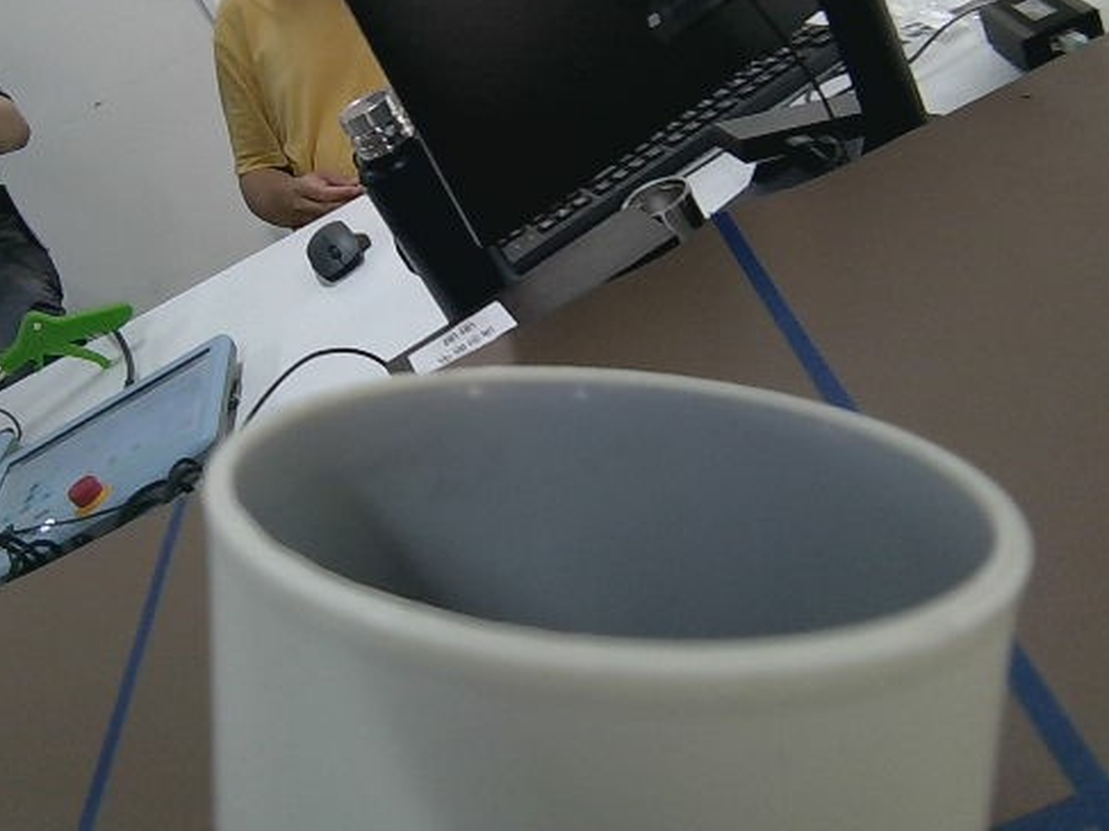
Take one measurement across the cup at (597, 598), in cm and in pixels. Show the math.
Real size ~ 7.8 cm
Opposite edges: (210, 598), (1016, 598)
Size in pixels = 1016 - 210 = 806 px
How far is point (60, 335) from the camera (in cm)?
125.9
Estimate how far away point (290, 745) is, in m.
0.095
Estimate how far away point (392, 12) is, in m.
0.636
